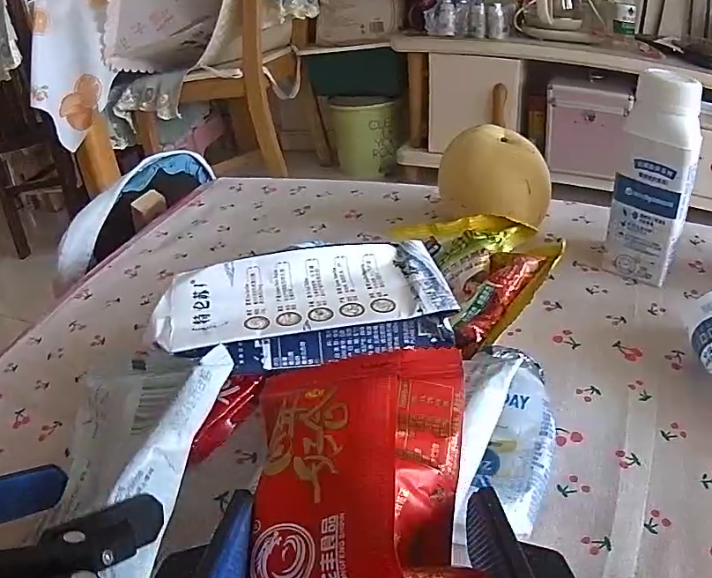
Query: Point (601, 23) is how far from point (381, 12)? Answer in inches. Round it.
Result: 24
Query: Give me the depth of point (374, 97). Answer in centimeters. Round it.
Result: 152
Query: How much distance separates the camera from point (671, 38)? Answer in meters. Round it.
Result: 1.25
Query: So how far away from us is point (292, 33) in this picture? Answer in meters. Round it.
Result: 1.52
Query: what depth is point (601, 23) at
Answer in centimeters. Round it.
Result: 125
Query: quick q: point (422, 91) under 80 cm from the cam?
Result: No
